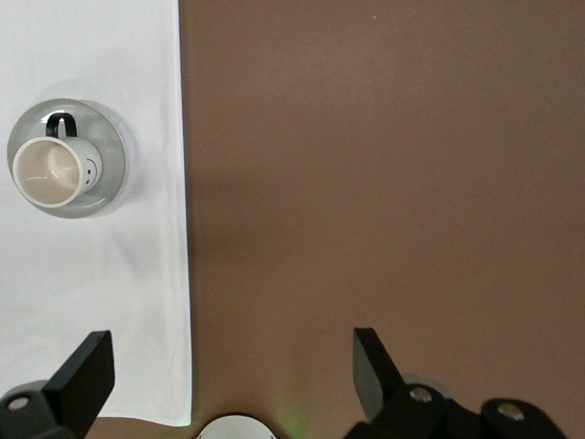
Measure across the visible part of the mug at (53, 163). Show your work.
Real size ≈ 11.2 cm
Edge pixels: (19, 190), (85, 140)
Apparent size = sqrt((85 - 19)^2 + (190 - 140)^2) = 83 px
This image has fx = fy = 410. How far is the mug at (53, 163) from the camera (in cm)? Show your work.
Distance = focal length * real size / apparent size = 410 * 11.2 / 83 = 55.3 cm
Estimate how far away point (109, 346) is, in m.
0.150
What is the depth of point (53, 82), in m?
0.613
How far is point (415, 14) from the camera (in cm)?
58.0
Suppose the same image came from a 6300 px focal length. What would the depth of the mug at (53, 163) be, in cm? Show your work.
Distance = focal length * real size / apparent size = 6300 * 11.2 / 83 = 850.1 cm
